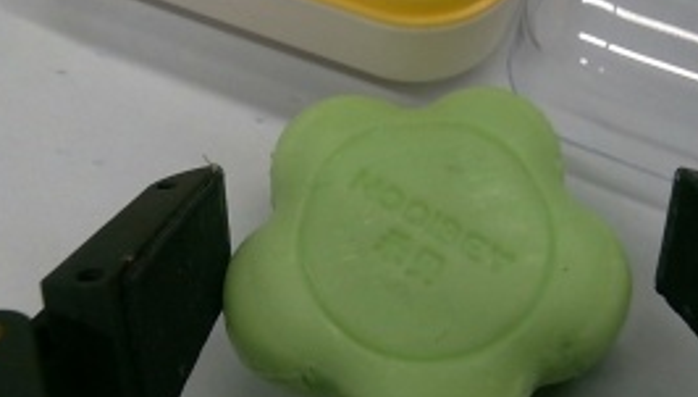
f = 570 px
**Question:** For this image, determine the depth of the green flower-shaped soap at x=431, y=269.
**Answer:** 8.3 cm

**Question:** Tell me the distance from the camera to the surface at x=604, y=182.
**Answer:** 12.3 cm

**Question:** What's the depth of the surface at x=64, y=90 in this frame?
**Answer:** 14.4 cm

